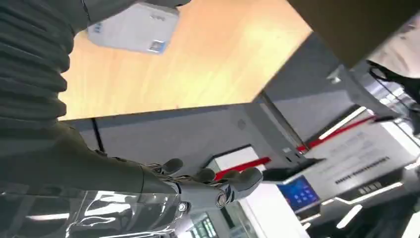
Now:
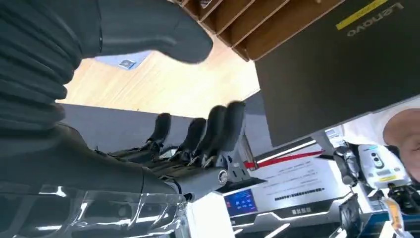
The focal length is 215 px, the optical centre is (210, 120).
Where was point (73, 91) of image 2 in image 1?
[113, 97]
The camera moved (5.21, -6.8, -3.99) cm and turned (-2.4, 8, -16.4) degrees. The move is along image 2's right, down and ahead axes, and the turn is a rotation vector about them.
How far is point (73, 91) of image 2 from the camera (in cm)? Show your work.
Same point in image 1: (113, 97)
Lens distortion: small
With the camera's turn undone = (113, 97) rotated by (2.4, -8, 16.4) degrees = (87, 53)
Parallax in y = 53 - 91 = -38 px
Pixels from centre = 53 - 120 = -67 px
Depth = (focal length × move down - pixels from centre × move ahead) / parallax = (215 × (-6.8) - (-67) × (-3.99)) / (-38) = (-1462 - 267.33) / (-38) = -1729.33 / (-38) = 45.5 cm
